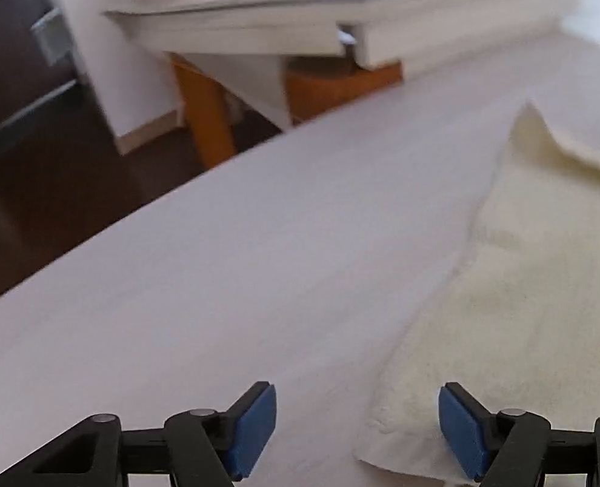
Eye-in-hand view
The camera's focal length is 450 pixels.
What's the depth of pixel x=528, y=11 in this frame, in m? No need to be exact.

0.39 m

How far away from the viewer does pixel x=438, y=263 sit, in m? No need to be exact.

0.22 m

What's the distance to pixel x=451, y=21 from the camera position, in m? No need to be exact.

0.35 m

From where this photo was taken, how far away is pixel x=582, y=40, in m? No need to be exact.

0.41 m

Quick one: depth of pixel x=441, y=131, in m? No need to be exact.

0.31 m

Depth estimate for pixel x=488, y=36, please. Measure in m. No need to be exact.

0.40 m

